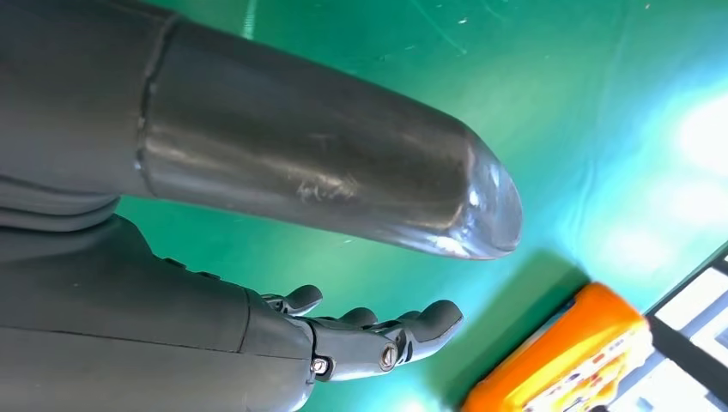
- depth of the orange bottle at (x=567, y=360): 16.1 inches.
- range the spot at (x=549, y=373) to the orange bottle at (x=567, y=360): 0.9 inches.
- the spot at (x=549, y=373) range from camera: 16.3 inches.
